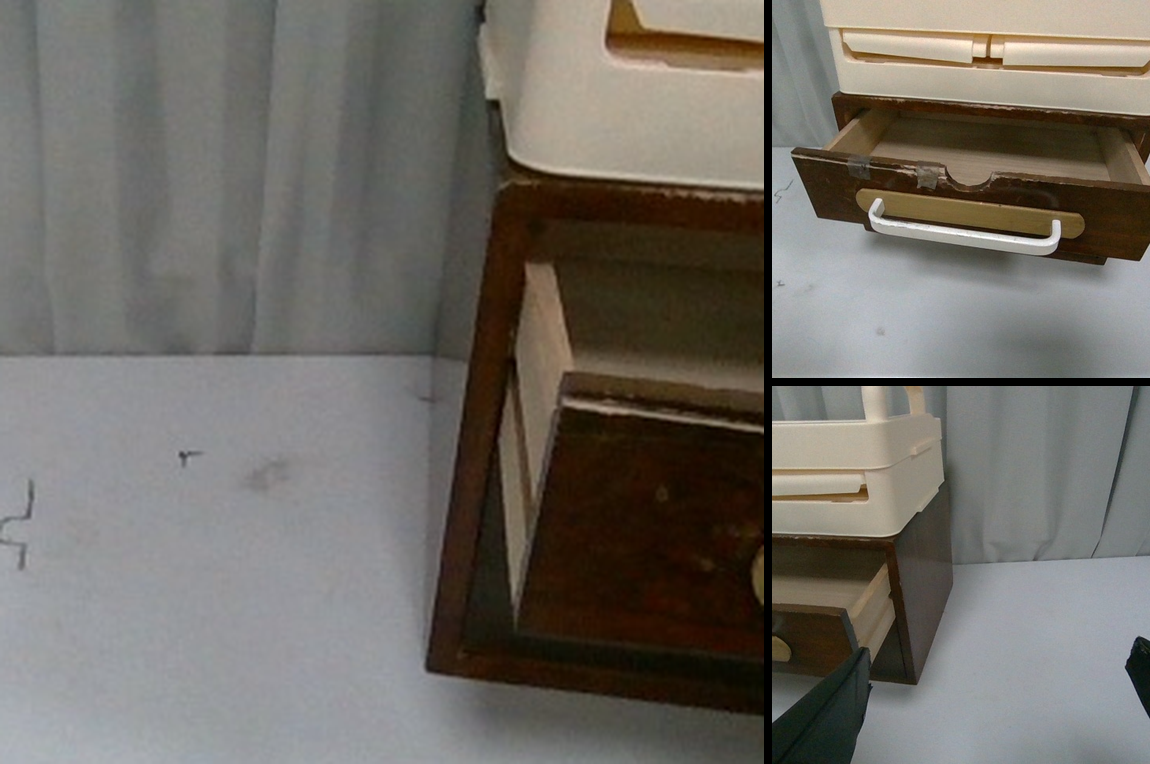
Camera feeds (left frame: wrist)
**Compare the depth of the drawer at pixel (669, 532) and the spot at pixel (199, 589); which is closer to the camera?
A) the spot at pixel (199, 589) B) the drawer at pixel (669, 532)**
B) the drawer at pixel (669, 532)

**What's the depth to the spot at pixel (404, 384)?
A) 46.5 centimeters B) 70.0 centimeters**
B) 70.0 centimeters

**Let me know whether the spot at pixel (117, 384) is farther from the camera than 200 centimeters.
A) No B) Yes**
A) No

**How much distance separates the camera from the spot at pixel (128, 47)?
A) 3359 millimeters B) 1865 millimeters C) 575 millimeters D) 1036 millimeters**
C) 575 millimeters

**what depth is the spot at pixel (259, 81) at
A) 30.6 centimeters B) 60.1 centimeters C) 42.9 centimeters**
B) 60.1 centimeters

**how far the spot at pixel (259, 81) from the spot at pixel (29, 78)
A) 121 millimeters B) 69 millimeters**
A) 121 millimeters

